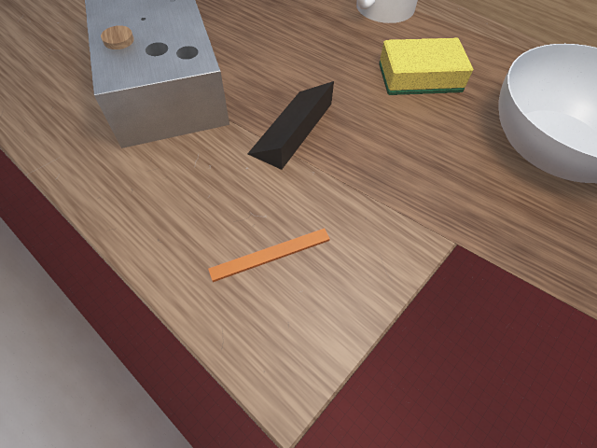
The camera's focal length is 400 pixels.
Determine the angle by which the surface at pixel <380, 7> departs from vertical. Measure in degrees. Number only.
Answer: 0
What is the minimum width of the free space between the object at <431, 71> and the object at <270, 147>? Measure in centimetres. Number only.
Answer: 7
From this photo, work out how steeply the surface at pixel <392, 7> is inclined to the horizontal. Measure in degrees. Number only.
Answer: 90
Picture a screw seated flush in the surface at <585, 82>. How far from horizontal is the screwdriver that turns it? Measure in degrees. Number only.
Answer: 28
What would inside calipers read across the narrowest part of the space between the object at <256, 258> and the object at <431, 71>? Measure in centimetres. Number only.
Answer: 20
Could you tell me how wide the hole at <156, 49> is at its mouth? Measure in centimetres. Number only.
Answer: 2
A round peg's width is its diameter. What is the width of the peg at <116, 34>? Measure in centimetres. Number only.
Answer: 3
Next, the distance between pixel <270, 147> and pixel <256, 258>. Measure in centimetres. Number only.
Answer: 11
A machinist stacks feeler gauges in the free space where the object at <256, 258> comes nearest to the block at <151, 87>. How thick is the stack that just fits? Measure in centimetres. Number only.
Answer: 16
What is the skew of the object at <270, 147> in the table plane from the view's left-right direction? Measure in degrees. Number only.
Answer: 61
